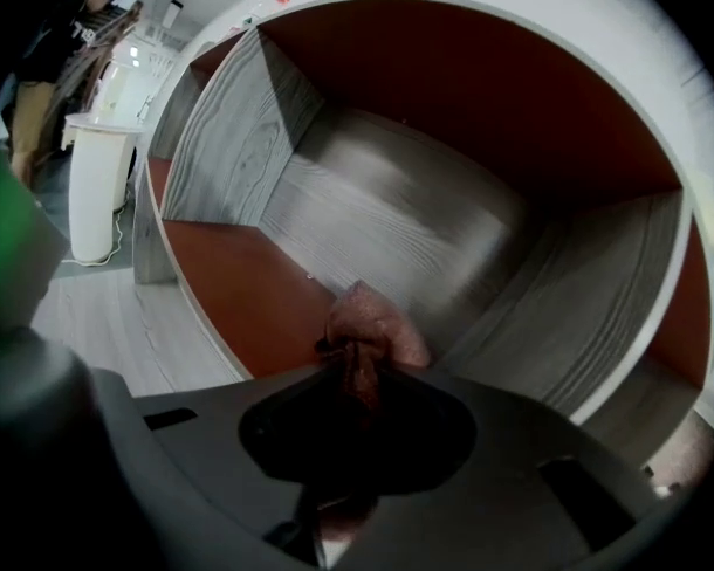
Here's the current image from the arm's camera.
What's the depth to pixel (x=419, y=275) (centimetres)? 16.9 centimetres
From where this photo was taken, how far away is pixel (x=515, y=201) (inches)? 4.8 inches
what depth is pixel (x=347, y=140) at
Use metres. 0.169 metres
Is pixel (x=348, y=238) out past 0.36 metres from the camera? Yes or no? no
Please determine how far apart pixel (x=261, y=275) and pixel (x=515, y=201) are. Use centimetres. 25.2 centimetres
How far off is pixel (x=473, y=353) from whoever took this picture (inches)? 5.1 inches
